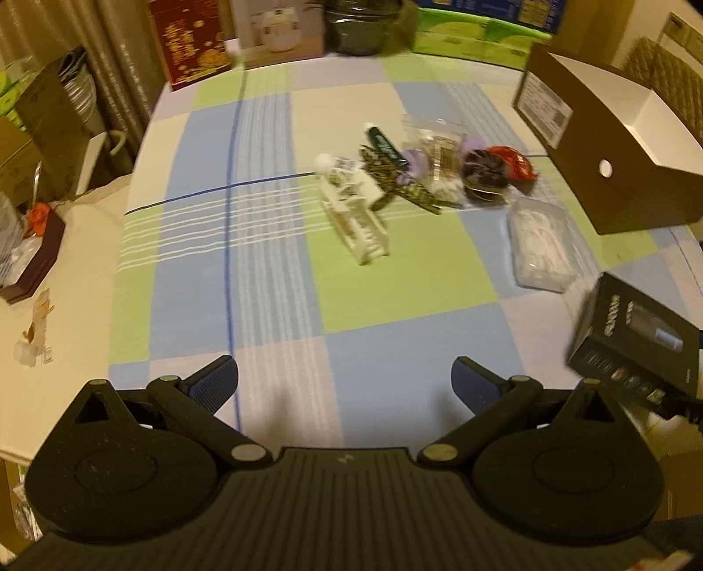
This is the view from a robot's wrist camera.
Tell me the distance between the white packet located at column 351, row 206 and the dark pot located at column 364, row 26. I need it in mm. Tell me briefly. Approximately 342 mm.
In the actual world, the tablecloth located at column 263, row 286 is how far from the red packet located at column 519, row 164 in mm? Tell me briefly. Around 275 mm.
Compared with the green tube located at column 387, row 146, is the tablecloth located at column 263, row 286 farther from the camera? no
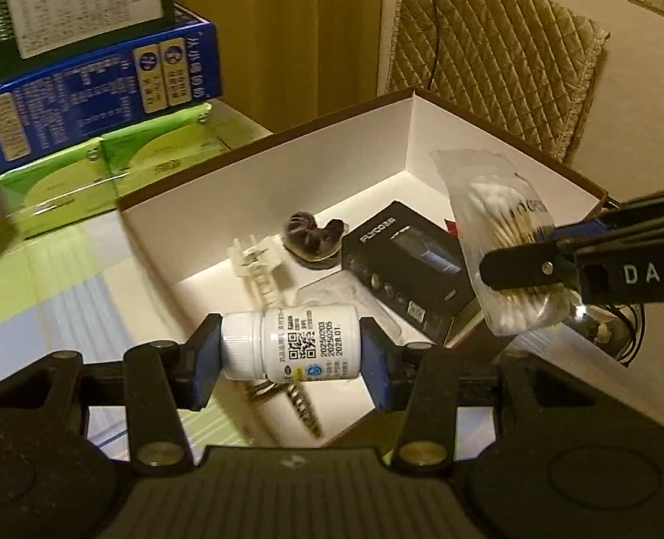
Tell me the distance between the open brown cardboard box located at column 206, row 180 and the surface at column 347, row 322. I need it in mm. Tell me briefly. Approximately 244 mm.
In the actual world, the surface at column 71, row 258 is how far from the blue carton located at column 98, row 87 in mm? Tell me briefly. Around 177 mm.
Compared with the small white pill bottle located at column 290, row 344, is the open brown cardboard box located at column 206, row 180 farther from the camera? yes
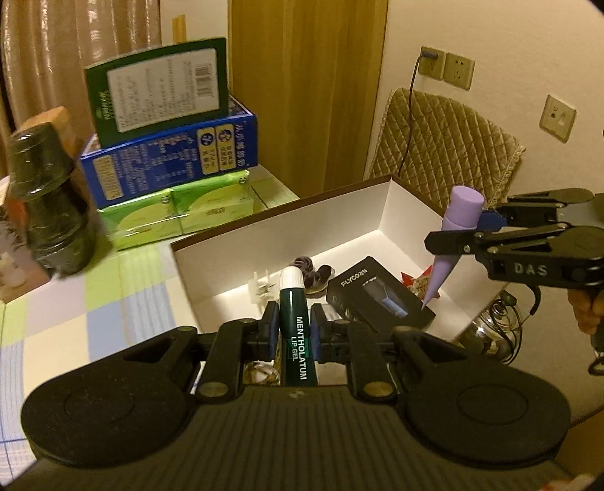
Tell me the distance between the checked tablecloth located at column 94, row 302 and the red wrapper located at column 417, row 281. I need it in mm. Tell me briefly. Approximately 469 mm.
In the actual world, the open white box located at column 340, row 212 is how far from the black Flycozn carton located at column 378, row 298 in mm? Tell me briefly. Around 135 mm.
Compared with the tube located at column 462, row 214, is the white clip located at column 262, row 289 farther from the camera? yes
